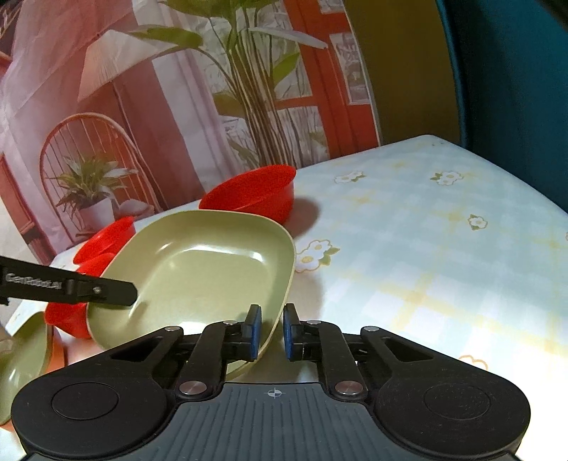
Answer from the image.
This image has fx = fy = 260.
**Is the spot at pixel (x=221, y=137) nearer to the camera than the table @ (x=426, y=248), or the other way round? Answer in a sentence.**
The table @ (x=426, y=248) is closest.

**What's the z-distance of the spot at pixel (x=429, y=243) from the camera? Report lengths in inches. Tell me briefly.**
Roughly 8.1 in.

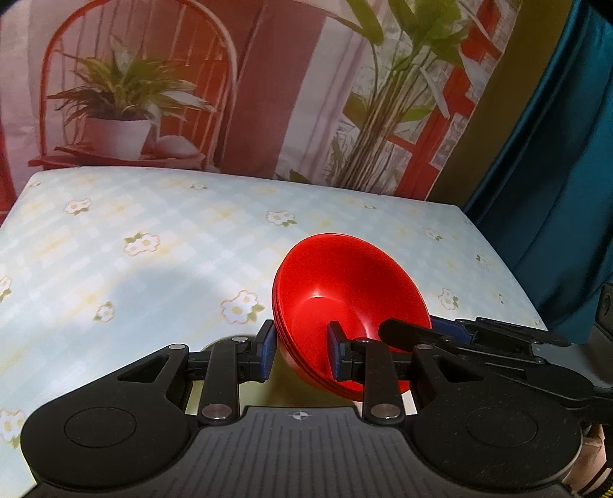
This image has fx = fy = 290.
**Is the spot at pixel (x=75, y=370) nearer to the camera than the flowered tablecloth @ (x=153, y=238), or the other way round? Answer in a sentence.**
The spot at pixel (x=75, y=370) is closest.

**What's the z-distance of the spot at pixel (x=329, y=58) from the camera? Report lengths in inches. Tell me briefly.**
Roughly 15.5 in.

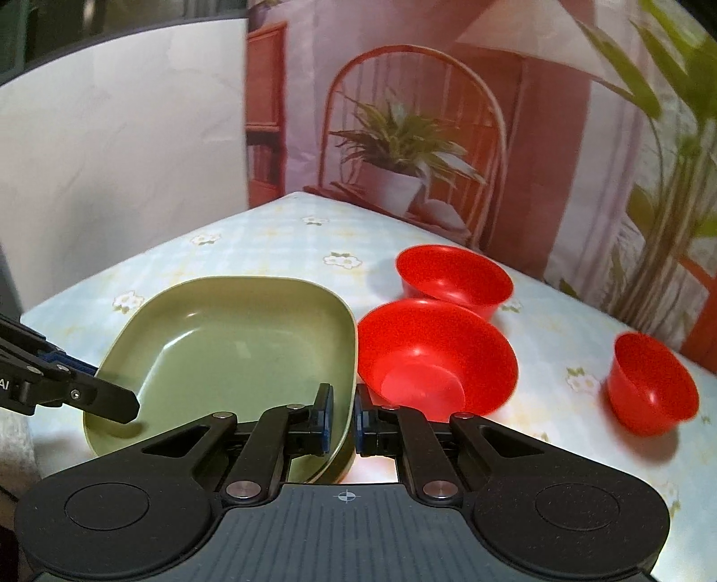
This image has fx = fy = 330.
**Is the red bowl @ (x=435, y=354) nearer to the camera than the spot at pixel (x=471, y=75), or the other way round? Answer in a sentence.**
The red bowl @ (x=435, y=354) is closest.

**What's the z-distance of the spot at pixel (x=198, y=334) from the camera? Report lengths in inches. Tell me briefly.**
Roughly 8.4 in.

